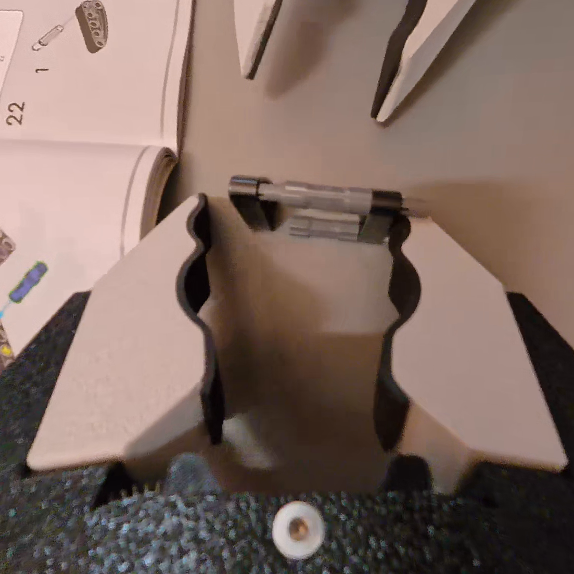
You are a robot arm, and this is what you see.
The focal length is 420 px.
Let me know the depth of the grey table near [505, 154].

15 centimetres

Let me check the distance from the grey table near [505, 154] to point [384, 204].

7 centimetres

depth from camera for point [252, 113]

16 centimetres

